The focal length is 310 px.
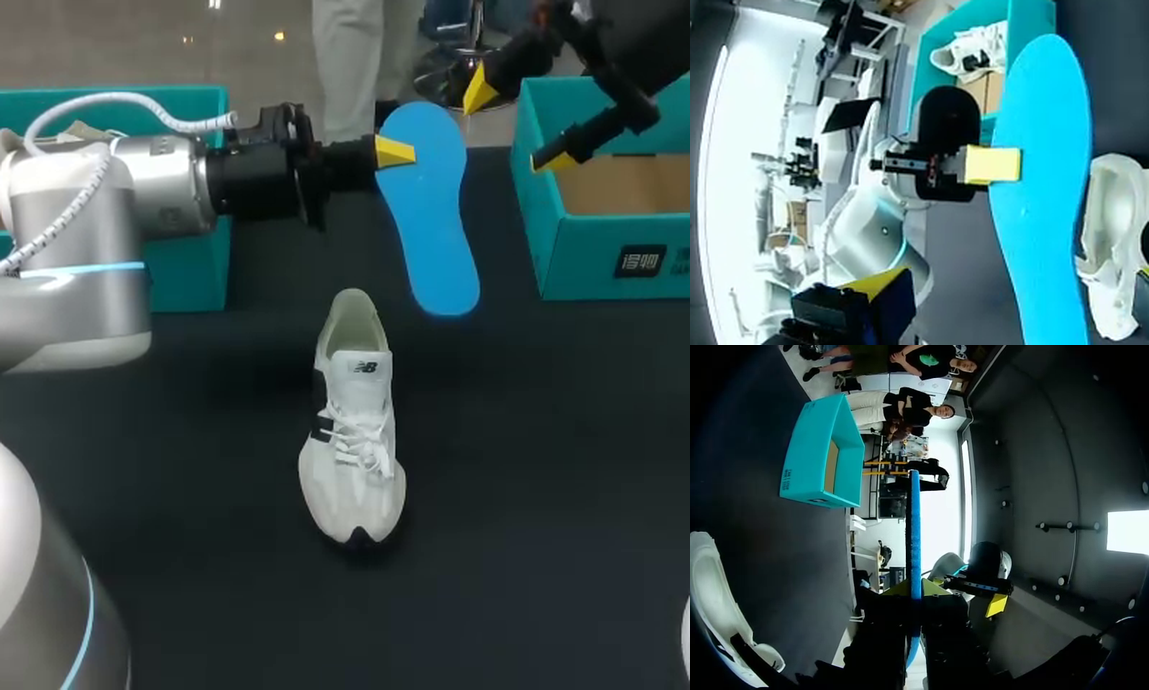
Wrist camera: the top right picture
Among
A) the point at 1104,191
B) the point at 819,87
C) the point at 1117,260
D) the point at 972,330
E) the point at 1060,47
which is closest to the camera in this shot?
the point at 1060,47

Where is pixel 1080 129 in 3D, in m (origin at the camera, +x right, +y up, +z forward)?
(0.087, 0.024, 0.151)

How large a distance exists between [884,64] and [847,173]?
0.718 meters

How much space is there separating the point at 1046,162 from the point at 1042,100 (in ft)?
0.131

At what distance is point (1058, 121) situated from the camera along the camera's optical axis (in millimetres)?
164

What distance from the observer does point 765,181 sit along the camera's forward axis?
1.521 m

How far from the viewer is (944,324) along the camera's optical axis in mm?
857

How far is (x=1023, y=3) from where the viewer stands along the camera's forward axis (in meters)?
0.502

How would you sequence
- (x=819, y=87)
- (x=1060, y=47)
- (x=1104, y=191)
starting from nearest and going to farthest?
(x=1060, y=47), (x=1104, y=191), (x=819, y=87)

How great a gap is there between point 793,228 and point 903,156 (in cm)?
422.7

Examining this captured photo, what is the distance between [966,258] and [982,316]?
0.504 feet

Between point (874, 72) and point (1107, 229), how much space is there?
150.2 cm

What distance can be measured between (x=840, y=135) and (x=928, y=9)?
191.6 cm

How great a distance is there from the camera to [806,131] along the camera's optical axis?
13.046ft

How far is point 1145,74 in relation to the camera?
375 mm

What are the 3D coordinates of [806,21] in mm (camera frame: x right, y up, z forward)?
(-1906, 2179, 4132)

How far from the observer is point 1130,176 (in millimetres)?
326

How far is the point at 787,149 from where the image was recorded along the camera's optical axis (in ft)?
12.707

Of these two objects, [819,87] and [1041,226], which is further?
[819,87]

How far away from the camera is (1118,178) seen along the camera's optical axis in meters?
0.365

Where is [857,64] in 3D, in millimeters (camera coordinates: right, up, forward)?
(-950, 1462, 4165)

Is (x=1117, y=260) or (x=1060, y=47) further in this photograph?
(x=1117, y=260)

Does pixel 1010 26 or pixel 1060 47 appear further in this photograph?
pixel 1010 26
